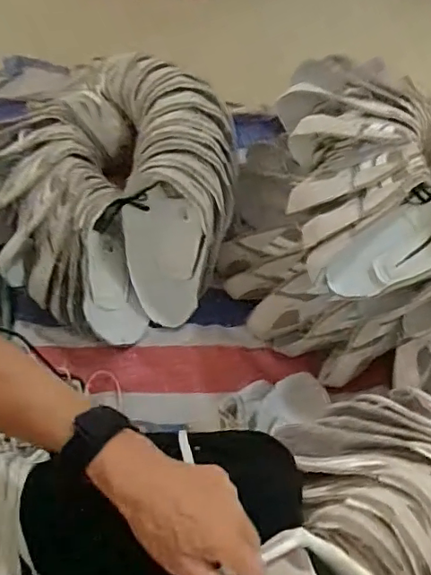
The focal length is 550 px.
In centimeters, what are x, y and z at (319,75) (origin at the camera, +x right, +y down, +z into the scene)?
(17.2, -35.1, 88.8)

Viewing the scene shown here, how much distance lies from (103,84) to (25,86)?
0.260m

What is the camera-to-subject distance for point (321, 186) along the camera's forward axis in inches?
29.64

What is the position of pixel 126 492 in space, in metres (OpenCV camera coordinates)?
(-0.059, 0.138, 0.389)

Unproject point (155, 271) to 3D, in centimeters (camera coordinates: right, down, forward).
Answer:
(-9.6, -2.6, 90.2)

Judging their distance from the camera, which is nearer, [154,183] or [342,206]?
[342,206]

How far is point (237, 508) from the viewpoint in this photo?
0.405 meters

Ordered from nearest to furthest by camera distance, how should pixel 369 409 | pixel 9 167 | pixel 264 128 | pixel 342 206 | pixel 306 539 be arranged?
pixel 306 539 → pixel 369 409 → pixel 342 206 → pixel 9 167 → pixel 264 128

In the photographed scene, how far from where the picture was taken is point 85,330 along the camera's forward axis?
87.9 cm

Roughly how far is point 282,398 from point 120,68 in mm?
657

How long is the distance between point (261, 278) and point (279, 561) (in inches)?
19.96

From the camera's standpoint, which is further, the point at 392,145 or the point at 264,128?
the point at 264,128

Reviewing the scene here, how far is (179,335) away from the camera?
90.0 centimetres

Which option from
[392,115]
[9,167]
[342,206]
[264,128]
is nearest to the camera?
[342,206]

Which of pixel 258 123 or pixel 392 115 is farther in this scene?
pixel 258 123

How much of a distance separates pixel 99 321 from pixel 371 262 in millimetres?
429

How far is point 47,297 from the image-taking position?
891 millimetres

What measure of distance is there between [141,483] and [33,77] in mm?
1049

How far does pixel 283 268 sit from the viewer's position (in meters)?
0.868

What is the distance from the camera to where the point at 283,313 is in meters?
0.857

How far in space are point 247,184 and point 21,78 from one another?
1.822ft

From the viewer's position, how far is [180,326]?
903 mm

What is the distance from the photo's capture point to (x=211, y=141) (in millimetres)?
872
